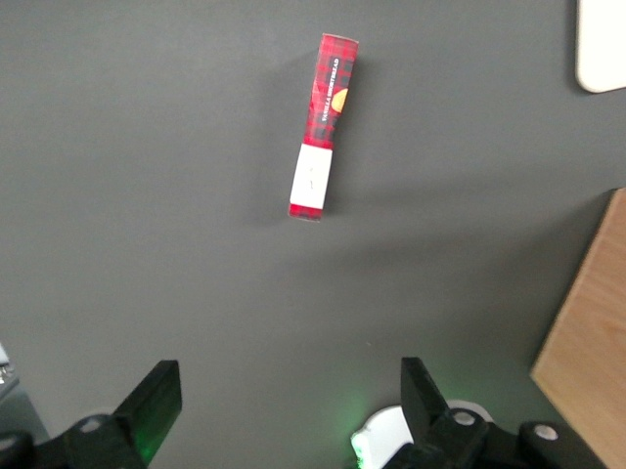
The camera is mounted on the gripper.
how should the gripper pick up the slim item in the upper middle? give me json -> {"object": "slim red plaid item", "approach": "from above", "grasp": "close the fingers across its narrow sides, near the middle", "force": "gentle, so it doesn't get crushed"}
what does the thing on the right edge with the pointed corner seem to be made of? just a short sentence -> it looks like wood, or something with a wood-grain finish.
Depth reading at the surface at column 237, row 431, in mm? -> 724 millimeters
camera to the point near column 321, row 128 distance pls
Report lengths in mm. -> 438 millimeters
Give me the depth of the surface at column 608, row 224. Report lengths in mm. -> 564 millimeters
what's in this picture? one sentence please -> a slim red plaid item with a white section lies on a plain grey surface, with black gripper fingers along the bottom and parts of a few other things at the edges.
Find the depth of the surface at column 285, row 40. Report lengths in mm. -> 500 millimeters
